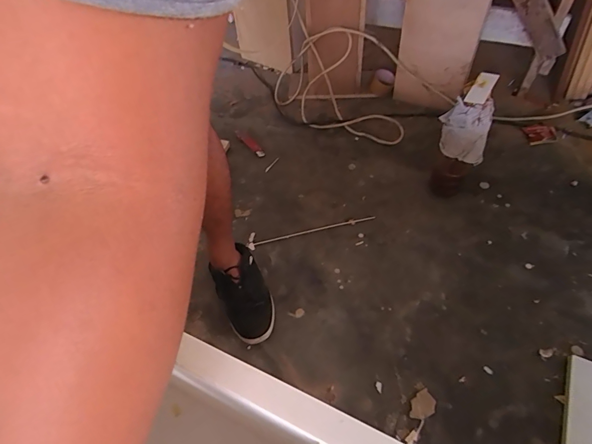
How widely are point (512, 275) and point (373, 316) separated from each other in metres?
0.360

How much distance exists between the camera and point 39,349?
123 millimetres

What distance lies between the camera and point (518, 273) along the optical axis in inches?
35.50

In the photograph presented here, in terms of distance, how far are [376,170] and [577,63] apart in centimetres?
66.8

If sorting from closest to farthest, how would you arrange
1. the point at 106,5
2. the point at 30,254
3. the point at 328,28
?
the point at 106,5 < the point at 30,254 < the point at 328,28

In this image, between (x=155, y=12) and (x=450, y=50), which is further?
(x=450, y=50)

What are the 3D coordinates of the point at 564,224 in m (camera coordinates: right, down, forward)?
(0.712, 0.006, 0.990)

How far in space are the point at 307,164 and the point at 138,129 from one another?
1.074 m

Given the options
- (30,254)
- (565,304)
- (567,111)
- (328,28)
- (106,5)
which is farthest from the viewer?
(567,111)

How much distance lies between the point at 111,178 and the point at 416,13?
3.917ft

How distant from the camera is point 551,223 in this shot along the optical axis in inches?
40.07

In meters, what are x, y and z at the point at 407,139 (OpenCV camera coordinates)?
(0.368, -0.274, 1.235)

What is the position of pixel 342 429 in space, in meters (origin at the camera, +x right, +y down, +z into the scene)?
(0.027, 0.120, 0.215)

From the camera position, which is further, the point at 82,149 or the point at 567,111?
the point at 567,111

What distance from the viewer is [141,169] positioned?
0.402ft

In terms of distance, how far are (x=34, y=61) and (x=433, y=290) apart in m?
0.899

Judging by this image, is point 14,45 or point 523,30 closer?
point 14,45

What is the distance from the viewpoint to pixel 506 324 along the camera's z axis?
0.830 meters

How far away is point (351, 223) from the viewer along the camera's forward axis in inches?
39.69

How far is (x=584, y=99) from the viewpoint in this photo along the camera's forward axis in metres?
1.208

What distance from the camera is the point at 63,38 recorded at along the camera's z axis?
0.351 ft

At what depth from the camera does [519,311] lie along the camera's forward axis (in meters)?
0.848

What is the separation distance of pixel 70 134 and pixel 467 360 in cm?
85.4
